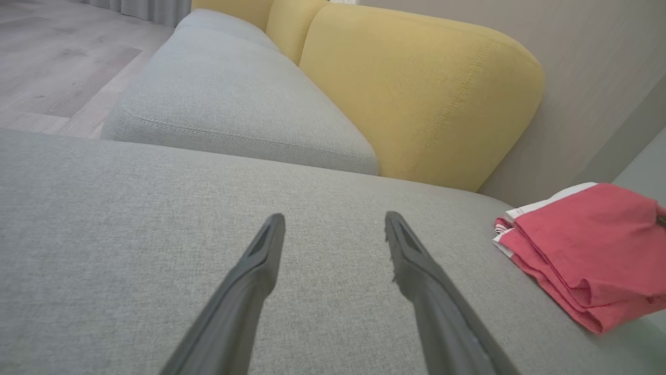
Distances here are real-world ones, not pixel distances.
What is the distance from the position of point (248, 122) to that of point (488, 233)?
449 mm

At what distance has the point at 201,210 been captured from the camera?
0.703ft

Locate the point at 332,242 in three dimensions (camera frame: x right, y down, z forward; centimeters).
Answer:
(-0.1, 4.0, 23.3)

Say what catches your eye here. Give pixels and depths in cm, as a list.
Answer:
- wooden floor (52, 63): 112.5 cm
- yellow backrest (416, 94): 59.8 cm
- beige wall (598, 78): 53.8 cm

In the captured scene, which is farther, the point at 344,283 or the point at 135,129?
the point at 135,129

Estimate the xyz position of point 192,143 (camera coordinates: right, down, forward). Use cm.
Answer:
(-23.6, -9.2, 42.3)

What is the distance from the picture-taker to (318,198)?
29.0 cm

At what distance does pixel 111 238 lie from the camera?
165 mm

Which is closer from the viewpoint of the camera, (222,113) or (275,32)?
(222,113)

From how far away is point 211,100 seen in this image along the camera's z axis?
1.563 ft

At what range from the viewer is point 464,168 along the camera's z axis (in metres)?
0.64

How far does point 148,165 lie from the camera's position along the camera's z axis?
9.75 inches

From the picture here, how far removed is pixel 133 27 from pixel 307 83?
2362 mm

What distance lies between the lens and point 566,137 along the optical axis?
23.10 inches

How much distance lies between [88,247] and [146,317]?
0.07 meters

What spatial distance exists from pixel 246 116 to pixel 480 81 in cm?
47.3

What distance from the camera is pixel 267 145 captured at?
0.48m

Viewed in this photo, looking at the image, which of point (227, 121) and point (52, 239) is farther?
point (227, 121)
